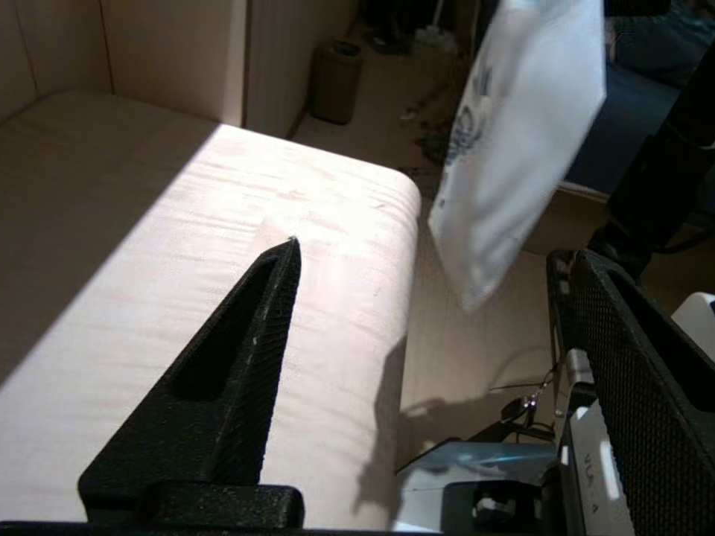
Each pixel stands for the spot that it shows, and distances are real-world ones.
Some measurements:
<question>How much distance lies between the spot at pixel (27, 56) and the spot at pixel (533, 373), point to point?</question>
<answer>129 centimeters</answer>
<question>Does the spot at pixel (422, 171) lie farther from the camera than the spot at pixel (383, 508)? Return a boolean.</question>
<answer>true</answer>
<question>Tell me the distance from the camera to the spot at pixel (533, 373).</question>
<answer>134 centimeters</answer>
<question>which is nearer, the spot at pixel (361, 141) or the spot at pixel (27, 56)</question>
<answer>the spot at pixel (27, 56)</answer>
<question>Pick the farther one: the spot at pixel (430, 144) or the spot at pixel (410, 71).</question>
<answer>the spot at pixel (410, 71)</answer>
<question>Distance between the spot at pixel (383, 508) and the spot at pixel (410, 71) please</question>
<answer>283 centimeters</answer>
